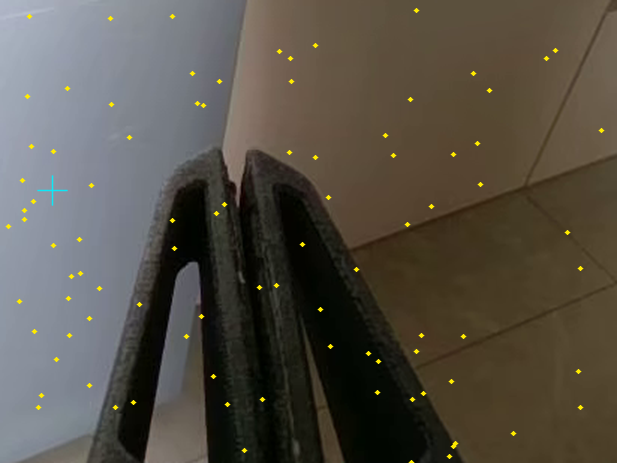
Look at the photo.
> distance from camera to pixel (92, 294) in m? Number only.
0.99
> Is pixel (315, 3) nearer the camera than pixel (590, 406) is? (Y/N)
Y.
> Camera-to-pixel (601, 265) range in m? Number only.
1.60
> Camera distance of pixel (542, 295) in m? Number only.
1.53
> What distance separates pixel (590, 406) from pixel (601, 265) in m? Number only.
0.27
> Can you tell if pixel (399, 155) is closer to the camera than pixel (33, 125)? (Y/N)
N.
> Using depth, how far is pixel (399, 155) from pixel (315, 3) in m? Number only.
0.33
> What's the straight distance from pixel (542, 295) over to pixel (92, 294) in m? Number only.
0.78
